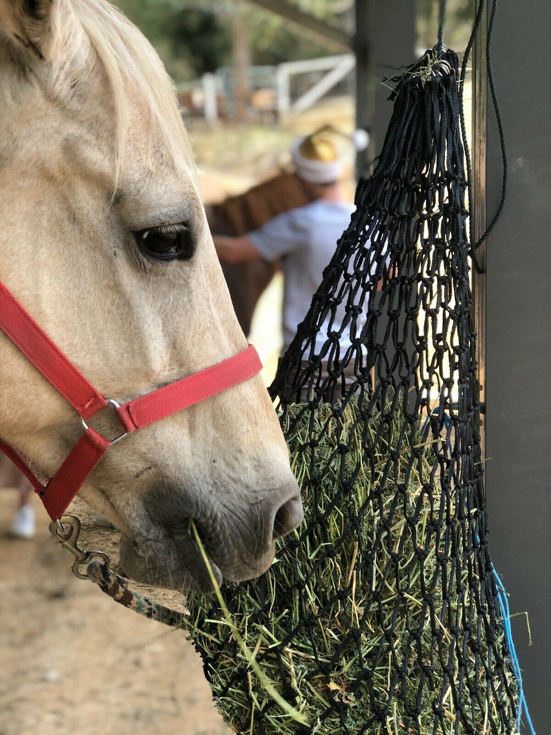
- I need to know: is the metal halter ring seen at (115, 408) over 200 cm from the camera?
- no
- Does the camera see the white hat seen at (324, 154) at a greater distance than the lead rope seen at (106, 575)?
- yes
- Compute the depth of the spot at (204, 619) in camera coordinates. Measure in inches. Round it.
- 49 in
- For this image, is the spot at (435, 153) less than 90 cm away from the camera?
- no
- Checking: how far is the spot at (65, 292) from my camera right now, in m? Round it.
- 1.16 m
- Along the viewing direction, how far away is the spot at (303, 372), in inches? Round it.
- 50 in
